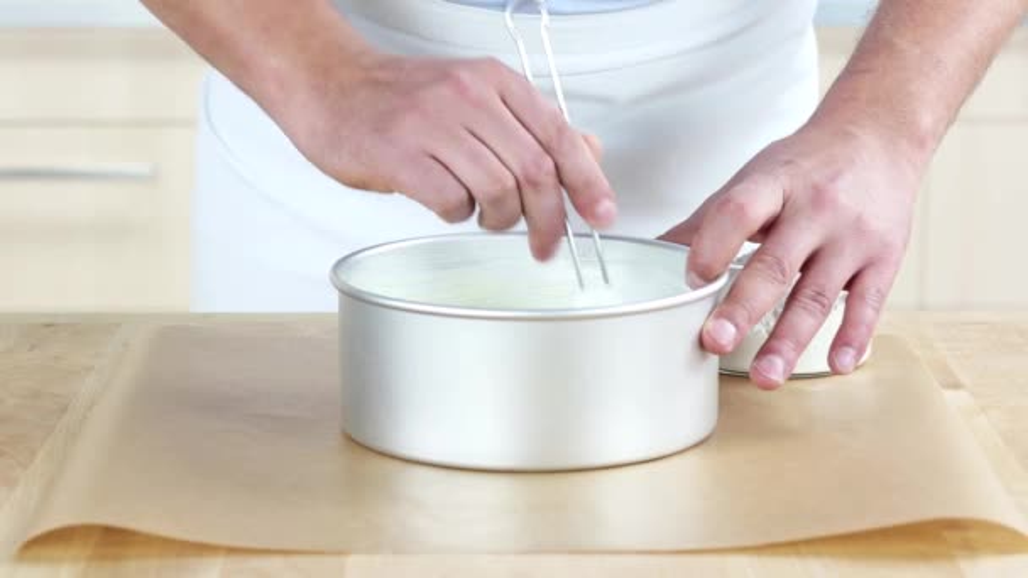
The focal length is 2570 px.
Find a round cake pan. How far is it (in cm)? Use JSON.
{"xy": [524, 352], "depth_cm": 133.5}
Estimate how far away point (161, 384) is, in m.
1.513
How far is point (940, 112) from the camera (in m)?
1.631
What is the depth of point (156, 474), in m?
1.366
